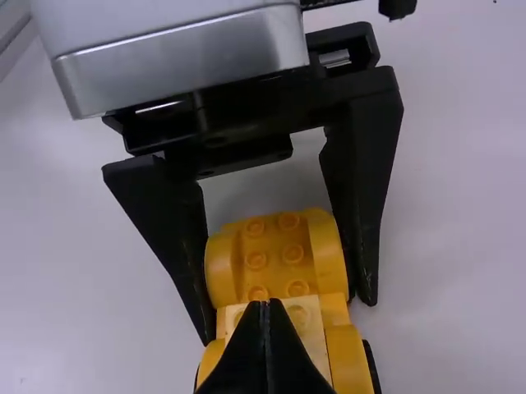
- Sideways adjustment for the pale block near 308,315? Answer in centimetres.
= 1.4 to the right
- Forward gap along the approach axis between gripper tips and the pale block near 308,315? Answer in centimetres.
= 0.9
